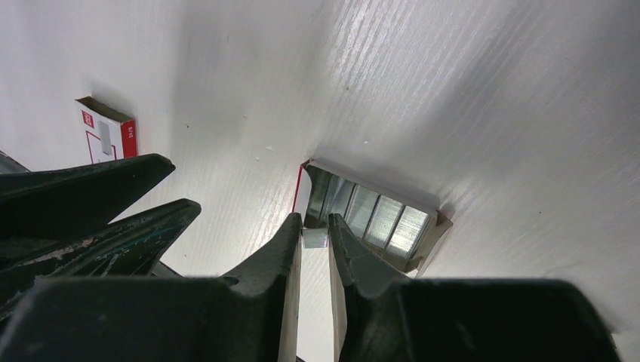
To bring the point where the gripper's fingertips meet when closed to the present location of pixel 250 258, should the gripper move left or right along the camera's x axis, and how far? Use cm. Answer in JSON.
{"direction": "left", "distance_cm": 1.8}

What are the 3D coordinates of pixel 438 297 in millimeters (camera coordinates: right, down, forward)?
(12, 12, 33)

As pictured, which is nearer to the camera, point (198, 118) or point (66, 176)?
point (66, 176)

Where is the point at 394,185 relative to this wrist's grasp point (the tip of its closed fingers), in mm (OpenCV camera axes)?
(38, -15, 8)

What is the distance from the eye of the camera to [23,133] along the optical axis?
28.1 cm

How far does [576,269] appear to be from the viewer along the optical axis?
0.462 ft

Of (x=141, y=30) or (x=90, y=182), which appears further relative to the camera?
(x=141, y=30)

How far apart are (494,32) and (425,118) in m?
0.039

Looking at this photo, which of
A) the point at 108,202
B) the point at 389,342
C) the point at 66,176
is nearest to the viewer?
the point at 389,342

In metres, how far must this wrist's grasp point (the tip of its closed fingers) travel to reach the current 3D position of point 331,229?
0.031

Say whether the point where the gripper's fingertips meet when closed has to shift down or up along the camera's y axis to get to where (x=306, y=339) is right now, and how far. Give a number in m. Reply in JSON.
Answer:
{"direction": "down", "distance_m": 0.109}

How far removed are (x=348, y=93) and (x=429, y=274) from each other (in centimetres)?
10.4

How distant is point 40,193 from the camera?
123mm

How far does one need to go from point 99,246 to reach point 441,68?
144mm

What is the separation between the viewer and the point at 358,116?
0.484ft

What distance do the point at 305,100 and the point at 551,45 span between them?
9.6cm

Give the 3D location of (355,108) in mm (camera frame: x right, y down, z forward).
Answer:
(16, -33, 146)

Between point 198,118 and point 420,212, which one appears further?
point 198,118

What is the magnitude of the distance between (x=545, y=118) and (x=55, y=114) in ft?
1.023

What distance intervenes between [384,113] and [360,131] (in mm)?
14

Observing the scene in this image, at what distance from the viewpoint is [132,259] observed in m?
0.135

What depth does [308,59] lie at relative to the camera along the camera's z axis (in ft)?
0.471

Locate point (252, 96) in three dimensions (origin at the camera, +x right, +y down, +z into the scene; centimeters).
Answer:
(-3.4, -4.3, 16.6)

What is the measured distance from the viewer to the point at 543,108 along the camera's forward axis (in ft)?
0.383

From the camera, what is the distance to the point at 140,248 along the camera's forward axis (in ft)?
0.439

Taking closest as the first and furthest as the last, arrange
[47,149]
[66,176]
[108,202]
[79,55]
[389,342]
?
[389,342]
[66,176]
[108,202]
[79,55]
[47,149]

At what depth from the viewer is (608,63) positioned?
10.4 centimetres
